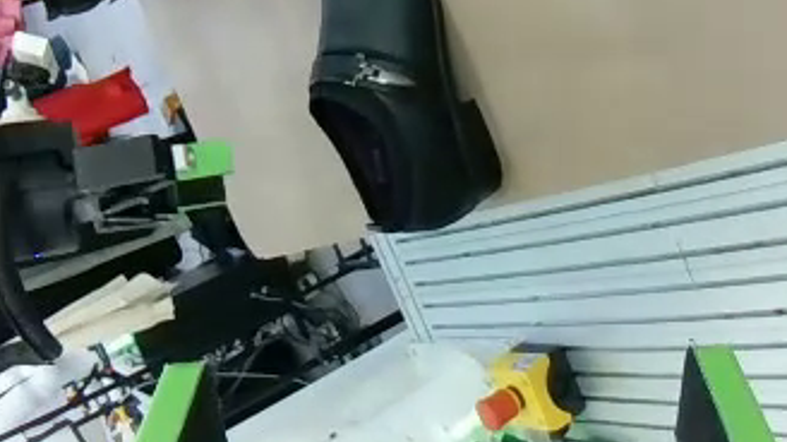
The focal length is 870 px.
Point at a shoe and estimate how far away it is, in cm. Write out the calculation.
Position in the image: (413, 142)
Opposite edges: (314, 78), (444, 30)
Size in the image = √((444 − 314)² + (78 − 30)²) = 139 px
Real size ≈ 9.9 cm
Depth = focal length × real size ÷ size in the image = 870 × 9.9 ÷ 139 = 62.0 cm
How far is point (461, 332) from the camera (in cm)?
104.7
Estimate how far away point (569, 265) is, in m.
0.839
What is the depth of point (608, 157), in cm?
54.9
